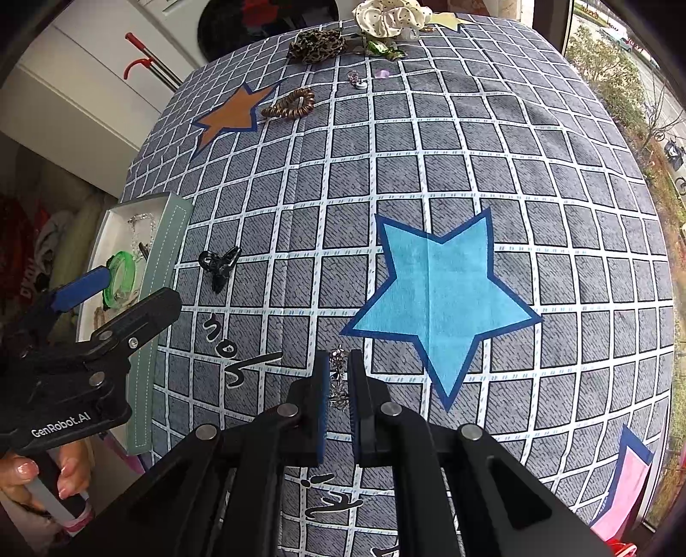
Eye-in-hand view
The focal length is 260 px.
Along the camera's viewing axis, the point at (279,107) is 23.9 centimeters out.
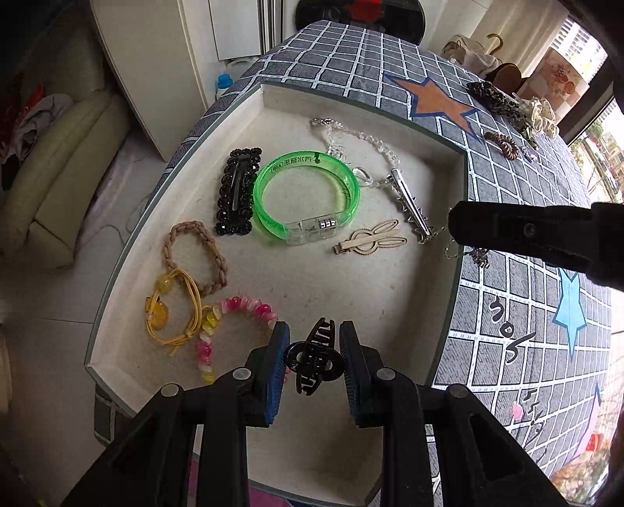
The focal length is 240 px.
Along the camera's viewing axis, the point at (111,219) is 73.2 centimeters out.
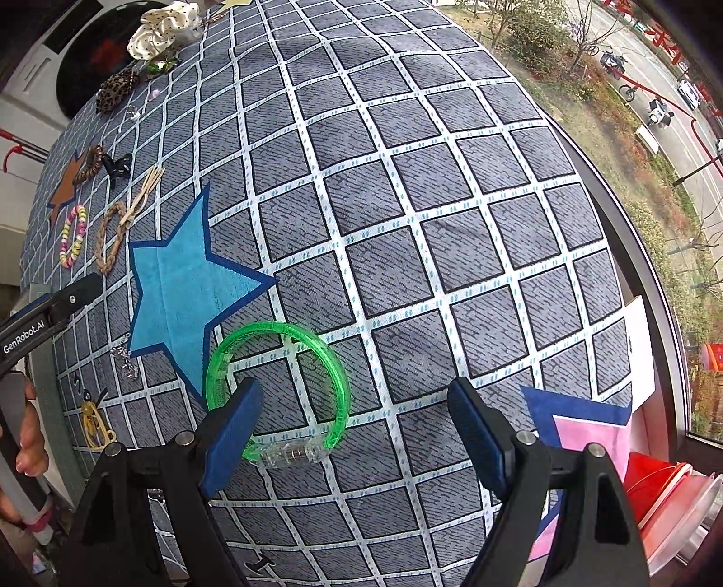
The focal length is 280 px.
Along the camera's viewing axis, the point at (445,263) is 12.8 centimeters out.
